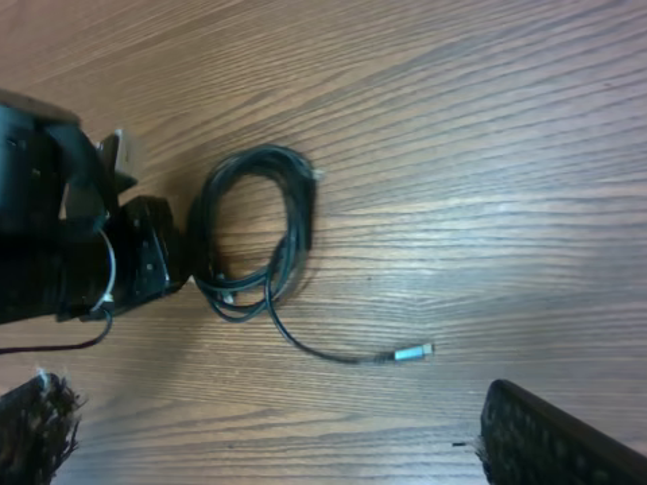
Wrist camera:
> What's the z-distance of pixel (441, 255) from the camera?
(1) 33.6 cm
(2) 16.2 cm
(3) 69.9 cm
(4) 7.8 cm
(1) 33.6 cm
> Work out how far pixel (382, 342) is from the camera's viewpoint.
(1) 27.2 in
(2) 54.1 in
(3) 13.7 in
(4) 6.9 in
(3) 13.7 in
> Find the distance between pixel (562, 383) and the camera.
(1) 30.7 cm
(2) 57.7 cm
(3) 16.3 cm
(1) 30.7 cm
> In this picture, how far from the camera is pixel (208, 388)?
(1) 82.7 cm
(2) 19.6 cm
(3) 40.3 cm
(3) 40.3 cm
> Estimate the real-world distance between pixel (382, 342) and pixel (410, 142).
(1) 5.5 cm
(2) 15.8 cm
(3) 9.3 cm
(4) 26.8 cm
(2) 15.8 cm
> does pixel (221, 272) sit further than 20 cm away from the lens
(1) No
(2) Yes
(2) Yes
